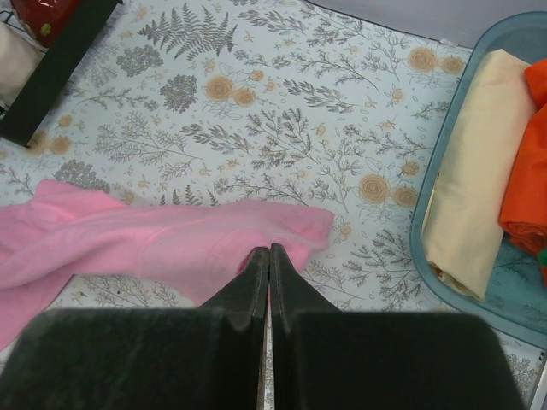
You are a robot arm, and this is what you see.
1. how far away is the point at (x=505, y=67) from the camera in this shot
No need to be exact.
391 mm
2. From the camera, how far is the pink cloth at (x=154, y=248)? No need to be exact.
347 mm
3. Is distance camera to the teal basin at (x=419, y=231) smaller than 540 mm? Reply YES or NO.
YES
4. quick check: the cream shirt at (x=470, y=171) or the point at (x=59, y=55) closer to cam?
the cream shirt at (x=470, y=171)
